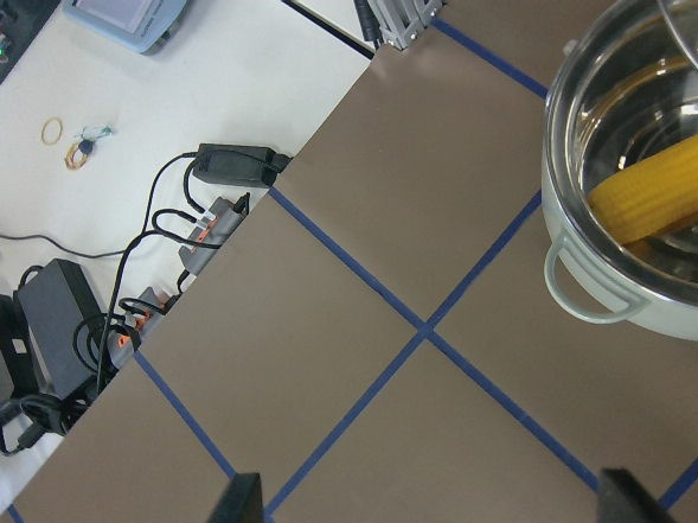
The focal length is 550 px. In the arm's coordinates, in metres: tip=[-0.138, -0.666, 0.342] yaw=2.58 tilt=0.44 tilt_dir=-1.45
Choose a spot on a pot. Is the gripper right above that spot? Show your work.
Pot: pixel (628, 97)
Spot straight below the gripper: (510, 438)
Offset right in the picture ≈ 0.113 m
Offset up in the picture ≈ 0.260 m
Picture right, in the arm's axes = (cos(yaw), sin(yaw)) = (cos(2.58), sin(2.58)) = (-0.846, 0.533)
Picture up, in the arm's axes = (-sin(yaw), cos(yaw)) = (-0.533, -0.846)
Move = offset right × picture right + offset up × picture up = 0.113 × (-0.846, 0.533) + 0.260 × (-0.533, -0.846) = (-0.234, -0.160) m
Goal = tip + move = (-0.138, -0.666) + (-0.234, -0.160) = (-0.372, -0.826) m
Distance to move = √((-0.234)² + (-0.160)²) = 0.283 m
Lined up (within 0.02 m)? 0.283 ≥ 0.02, so no
